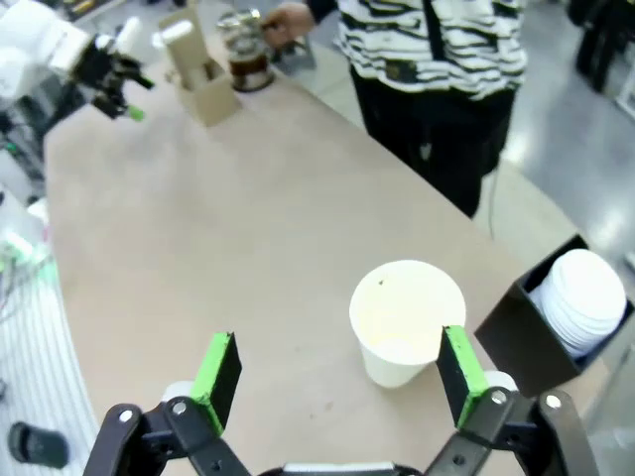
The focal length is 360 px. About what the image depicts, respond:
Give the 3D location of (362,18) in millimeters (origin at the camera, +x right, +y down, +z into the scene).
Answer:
(66, -336, 457)

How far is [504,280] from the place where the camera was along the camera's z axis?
444 mm

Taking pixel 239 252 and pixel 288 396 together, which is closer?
pixel 288 396

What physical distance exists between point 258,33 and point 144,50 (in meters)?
2.853

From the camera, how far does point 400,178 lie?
55.3 cm

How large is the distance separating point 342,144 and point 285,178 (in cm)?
12.1

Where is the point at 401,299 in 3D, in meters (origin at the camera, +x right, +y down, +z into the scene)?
(0.080, 0.052, 0.338)

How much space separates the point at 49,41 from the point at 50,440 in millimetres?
685

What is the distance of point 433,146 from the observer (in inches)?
23.35

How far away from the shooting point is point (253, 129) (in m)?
0.655

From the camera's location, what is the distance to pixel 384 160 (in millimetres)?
578

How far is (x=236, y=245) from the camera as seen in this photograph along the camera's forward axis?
51.8 centimetres

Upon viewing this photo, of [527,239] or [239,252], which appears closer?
[239,252]

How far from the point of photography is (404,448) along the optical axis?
34.8cm

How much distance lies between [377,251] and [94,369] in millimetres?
442

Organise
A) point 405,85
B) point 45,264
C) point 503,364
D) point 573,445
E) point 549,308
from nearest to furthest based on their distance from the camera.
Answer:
1. point 573,445
2. point 549,308
3. point 503,364
4. point 405,85
5. point 45,264

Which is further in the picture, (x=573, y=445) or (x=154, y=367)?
(x=154, y=367)

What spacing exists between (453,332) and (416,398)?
0.978 feet

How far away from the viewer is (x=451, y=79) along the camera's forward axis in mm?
470

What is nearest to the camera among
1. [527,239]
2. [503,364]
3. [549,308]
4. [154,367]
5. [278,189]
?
[549,308]

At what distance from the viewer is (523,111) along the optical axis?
1.949m

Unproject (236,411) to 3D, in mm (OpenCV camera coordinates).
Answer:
(-96, 196, 390)

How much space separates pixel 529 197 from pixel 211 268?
1639 millimetres
